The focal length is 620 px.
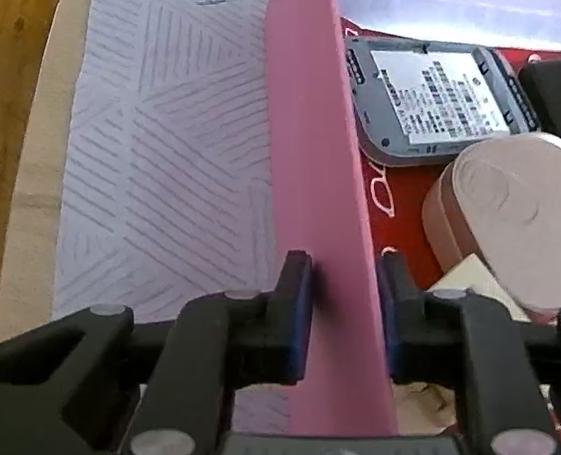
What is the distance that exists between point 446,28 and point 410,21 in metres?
0.02

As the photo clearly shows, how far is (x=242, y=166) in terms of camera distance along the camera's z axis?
266 millimetres

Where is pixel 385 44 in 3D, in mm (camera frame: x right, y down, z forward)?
(47, -81, 264)

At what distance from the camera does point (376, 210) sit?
0.776ft

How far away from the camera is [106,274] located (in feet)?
0.78

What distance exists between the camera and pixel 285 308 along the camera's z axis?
4.18 inches

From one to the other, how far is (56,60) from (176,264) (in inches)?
4.69

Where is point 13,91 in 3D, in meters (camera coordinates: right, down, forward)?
(-0.518, -0.244, 1.089)

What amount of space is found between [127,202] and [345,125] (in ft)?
0.45

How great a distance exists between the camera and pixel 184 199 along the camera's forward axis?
0.838 ft

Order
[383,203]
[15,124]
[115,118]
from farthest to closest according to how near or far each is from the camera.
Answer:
[15,124] > [115,118] > [383,203]

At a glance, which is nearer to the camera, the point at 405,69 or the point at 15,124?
the point at 405,69

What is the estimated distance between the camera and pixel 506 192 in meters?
0.23

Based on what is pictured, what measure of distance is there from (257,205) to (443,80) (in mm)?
101

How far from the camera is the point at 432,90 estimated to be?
262 millimetres

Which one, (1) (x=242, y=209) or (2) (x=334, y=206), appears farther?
(1) (x=242, y=209)

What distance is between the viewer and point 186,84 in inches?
10.94

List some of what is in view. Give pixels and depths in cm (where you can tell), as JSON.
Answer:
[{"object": "beige case", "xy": [533, 226], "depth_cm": 22.4}, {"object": "pink box", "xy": [317, 125]}, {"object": "bed", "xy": [162, 110], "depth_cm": 27.1}]
